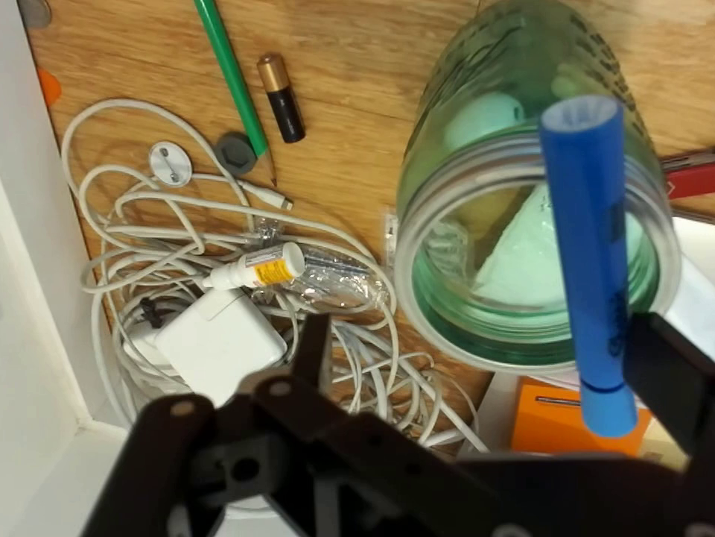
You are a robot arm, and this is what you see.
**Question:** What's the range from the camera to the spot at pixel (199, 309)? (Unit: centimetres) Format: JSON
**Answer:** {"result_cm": 40.1}

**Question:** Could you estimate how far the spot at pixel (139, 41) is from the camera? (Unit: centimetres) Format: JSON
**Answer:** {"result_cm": 32.4}

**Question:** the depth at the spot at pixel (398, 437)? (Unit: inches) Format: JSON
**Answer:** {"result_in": 3.6}

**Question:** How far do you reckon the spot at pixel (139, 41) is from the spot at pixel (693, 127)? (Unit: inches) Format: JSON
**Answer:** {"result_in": 12.4}

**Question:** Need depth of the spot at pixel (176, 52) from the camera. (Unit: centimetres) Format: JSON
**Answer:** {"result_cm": 32.4}

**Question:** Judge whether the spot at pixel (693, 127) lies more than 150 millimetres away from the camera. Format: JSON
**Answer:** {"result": true}

